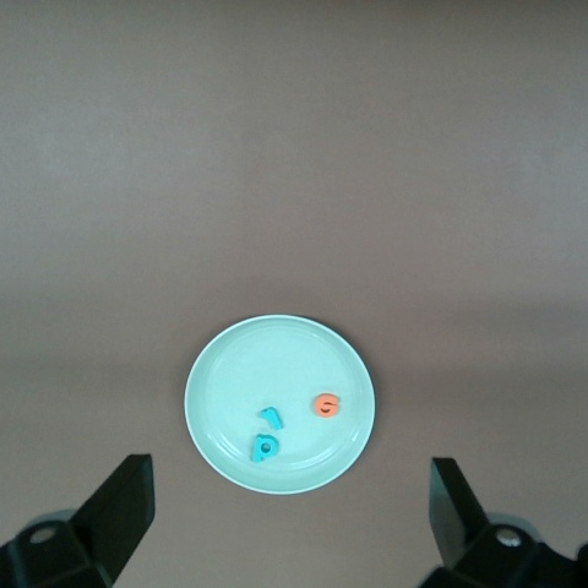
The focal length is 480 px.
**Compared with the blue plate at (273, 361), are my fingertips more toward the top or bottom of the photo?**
Bottom

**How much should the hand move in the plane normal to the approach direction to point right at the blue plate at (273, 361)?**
Left by 0.043 m and down by 0.051 m

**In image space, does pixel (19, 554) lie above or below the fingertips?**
Below

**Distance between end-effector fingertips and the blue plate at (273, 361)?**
Roughly 0.347 m

